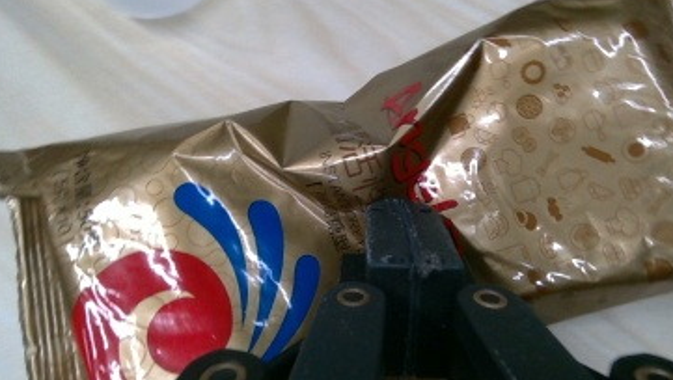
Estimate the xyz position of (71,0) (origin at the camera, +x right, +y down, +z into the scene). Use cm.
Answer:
(-10.2, -7.3, 16.3)

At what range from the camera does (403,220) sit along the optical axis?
8.8cm

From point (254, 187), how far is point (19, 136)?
0.346 feet

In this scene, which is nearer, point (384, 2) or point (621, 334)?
point (621, 334)

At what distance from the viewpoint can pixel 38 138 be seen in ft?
0.465

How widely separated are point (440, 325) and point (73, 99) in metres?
0.144

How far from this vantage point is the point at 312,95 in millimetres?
140

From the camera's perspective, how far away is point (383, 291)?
2.93 inches

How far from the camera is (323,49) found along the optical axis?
0.147 meters

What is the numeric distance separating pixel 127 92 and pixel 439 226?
0.395 ft

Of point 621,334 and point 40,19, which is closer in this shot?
point 621,334

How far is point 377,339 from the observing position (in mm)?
59

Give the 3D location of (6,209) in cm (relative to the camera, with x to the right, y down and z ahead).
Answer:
(-10.4, 0.6, 13.2)

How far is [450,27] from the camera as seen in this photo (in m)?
0.147

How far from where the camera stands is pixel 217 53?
150 mm

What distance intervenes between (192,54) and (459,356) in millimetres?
134
